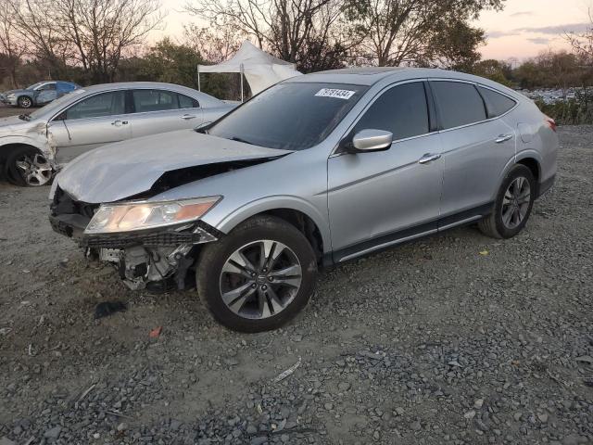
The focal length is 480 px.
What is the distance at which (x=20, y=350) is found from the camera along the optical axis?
9.91 feet

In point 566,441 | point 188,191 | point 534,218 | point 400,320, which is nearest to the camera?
point 566,441

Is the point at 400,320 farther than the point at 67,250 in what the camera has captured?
No

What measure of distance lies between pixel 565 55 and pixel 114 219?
1057 inches

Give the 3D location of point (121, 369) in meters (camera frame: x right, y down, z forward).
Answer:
(-1.04, 0.87, 2.87)

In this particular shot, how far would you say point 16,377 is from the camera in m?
2.78

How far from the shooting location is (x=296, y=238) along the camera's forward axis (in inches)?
124

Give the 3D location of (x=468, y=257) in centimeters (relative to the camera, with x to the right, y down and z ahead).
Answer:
(159, 32, 448)

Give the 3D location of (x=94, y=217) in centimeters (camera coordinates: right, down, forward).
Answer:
(-123, -3, 295)

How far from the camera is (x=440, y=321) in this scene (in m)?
3.41

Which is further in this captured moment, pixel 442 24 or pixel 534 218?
pixel 442 24

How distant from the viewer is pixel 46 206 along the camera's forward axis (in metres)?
6.25

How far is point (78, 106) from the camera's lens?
7.24 m

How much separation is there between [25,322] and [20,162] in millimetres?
4774

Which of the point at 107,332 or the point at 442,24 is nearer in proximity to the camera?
the point at 107,332

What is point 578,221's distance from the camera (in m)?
5.42

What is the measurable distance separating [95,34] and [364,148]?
88.3 ft

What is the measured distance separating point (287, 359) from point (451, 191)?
2.04 meters

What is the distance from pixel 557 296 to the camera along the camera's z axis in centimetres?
375

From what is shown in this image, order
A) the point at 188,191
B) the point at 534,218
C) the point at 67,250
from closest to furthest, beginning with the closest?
the point at 188,191 → the point at 67,250 → the point at 534,218

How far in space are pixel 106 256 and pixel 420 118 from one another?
2.57m

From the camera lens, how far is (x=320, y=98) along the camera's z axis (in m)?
3.79

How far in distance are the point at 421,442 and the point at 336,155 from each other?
1861mm
